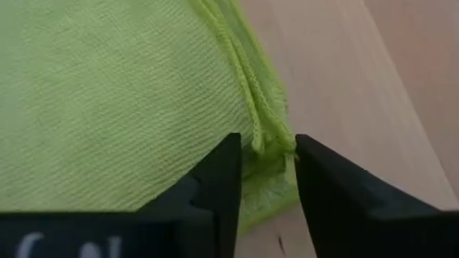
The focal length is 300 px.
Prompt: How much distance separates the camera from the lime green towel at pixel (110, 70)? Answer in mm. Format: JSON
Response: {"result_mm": 118}

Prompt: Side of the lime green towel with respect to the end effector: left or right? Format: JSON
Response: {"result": "left"}

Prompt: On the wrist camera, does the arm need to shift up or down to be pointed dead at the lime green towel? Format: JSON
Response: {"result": "up"}

